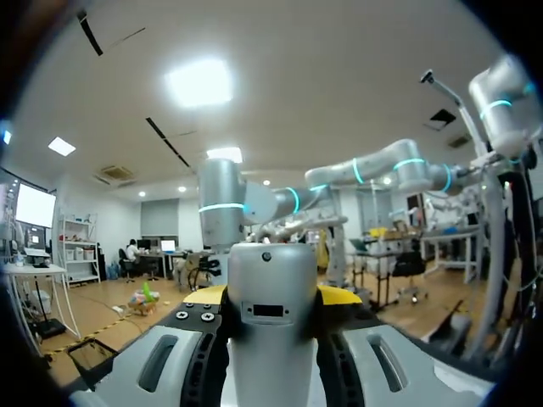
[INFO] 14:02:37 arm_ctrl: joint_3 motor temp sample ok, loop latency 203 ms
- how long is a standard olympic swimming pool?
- An Olympic swimming pool is 50 metres long.
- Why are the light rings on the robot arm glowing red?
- They aren't red, the rings on the arm are glowing cyan.
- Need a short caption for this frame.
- Wrist-cam view of a robotics lab
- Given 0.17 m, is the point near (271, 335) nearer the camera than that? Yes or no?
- yes
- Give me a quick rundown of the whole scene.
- It's a fisheye view of a bright indoor lab or workshop, with a gripper in the foreground and a pale robot arm with lit rings behind it. Desks, office chairs, shelving and monitors are spread around a wood-toned floor, and someone is sitting at a desk toward the back left.
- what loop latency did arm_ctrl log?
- It logged a loop latency of 203 ms.
